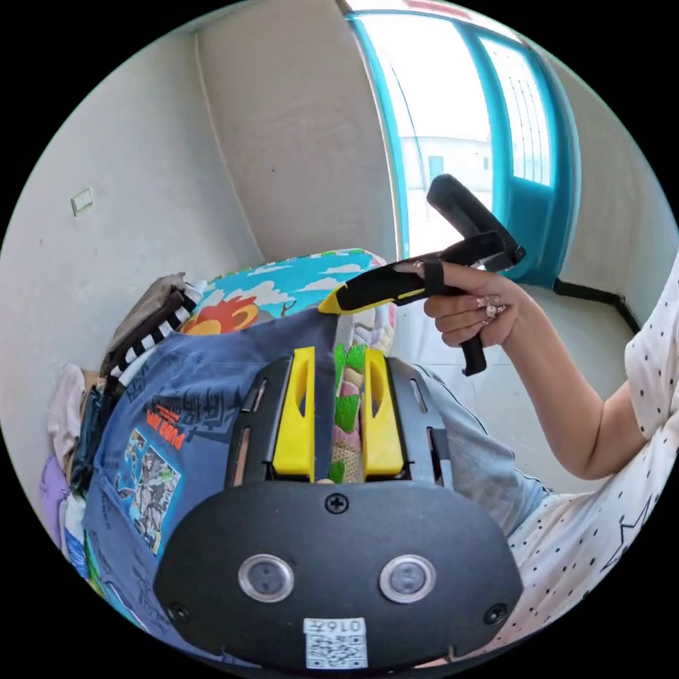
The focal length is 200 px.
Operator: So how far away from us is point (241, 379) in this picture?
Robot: 0.255 m or so.
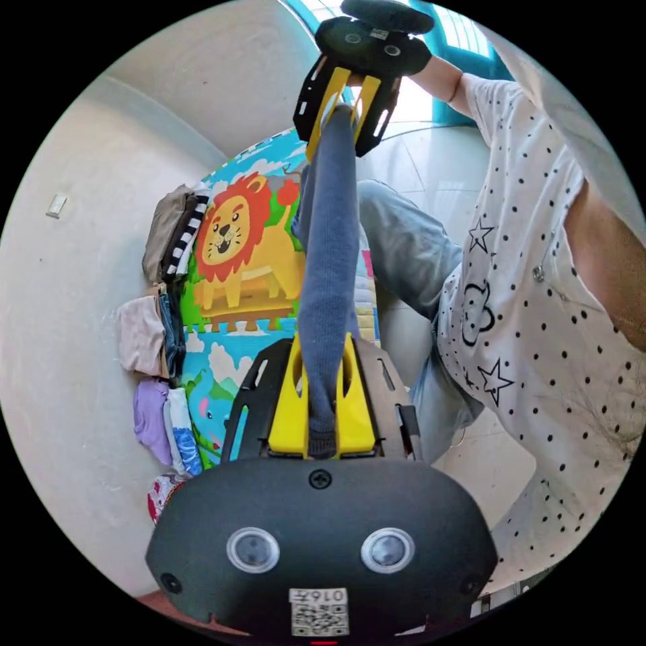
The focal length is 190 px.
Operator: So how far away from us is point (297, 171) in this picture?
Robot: 0.430 m or so.
